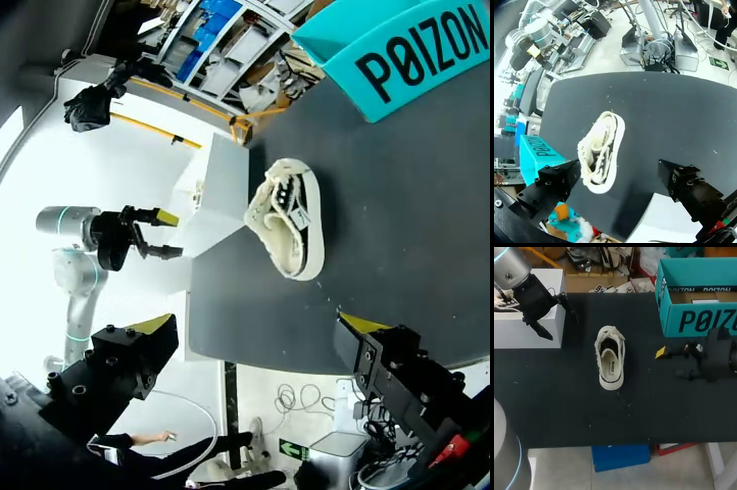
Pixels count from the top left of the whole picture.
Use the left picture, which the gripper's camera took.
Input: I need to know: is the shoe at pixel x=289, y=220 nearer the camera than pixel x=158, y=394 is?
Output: Yes.
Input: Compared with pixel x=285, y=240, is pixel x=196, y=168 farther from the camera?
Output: Yes.
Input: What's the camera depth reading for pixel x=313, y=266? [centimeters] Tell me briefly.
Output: 33.5 centimetres.
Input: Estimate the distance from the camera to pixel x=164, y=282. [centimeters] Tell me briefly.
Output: Maybe 152.4 centimetres.
